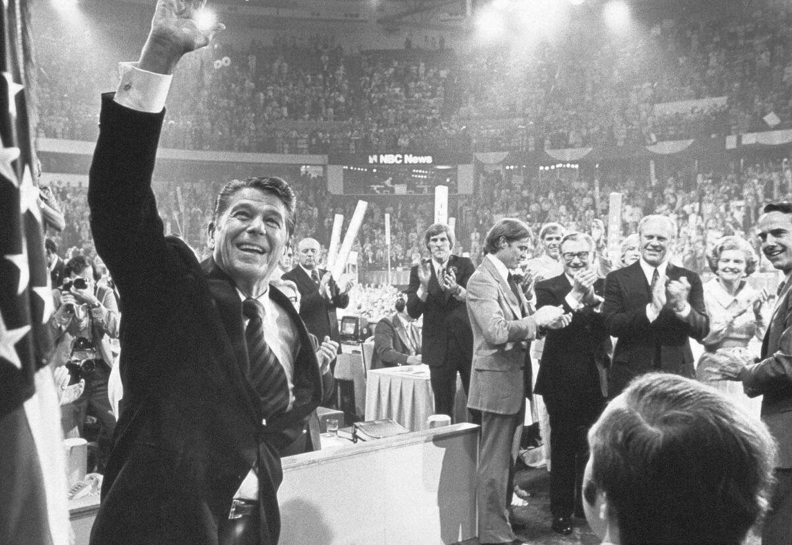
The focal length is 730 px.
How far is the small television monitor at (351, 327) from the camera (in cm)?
663.7
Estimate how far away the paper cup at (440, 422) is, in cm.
332.4
